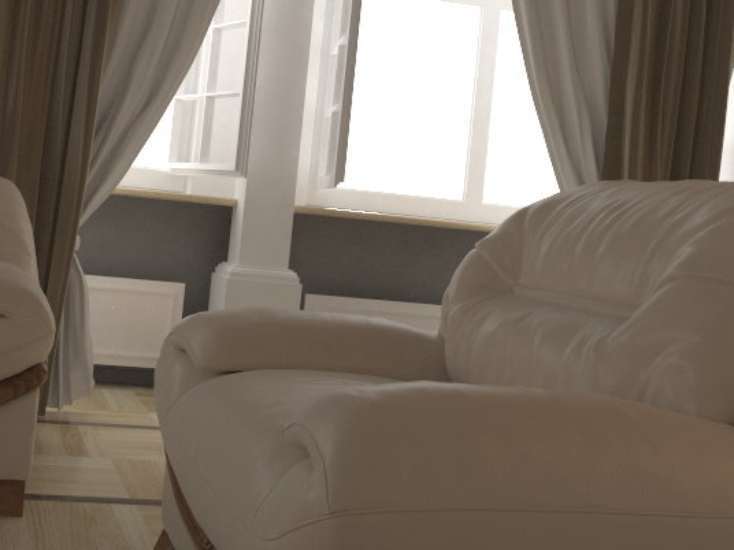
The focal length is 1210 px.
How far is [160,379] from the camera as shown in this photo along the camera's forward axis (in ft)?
8.11

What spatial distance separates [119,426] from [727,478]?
2.80 metres

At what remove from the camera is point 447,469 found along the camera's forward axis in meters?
1.45

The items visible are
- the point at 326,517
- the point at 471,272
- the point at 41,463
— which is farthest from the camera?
the point at 41,463

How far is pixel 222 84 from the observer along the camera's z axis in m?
4.98

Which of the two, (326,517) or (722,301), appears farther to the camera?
(722,301)

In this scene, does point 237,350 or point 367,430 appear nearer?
point 367,430

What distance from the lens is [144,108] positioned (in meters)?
4.23

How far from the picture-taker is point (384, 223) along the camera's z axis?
5.24 meters

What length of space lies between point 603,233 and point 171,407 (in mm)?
874

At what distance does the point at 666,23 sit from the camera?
467 centimetres

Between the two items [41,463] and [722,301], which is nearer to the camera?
[722,301]

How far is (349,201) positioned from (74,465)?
2220mm

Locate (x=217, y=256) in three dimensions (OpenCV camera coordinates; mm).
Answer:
(-622, -76, 5023)

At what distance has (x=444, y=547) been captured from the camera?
1438mm

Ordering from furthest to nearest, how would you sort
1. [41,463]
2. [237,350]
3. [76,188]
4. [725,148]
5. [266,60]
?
1. [725,148]
2. [266,60]
3. [76,188]
4. [41,463]
5. [237,350]

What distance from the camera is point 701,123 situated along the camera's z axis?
4.78 meters

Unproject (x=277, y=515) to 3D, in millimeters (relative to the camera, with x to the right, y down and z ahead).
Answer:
(-113, 298, 1535)

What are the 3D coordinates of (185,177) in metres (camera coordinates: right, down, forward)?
(-0.77, -0.41, 5.08)

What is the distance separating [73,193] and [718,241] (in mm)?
2649

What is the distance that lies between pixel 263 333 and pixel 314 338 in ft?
0.33

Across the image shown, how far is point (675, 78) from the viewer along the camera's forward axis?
15.6 ft

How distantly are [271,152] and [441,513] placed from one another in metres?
3.37
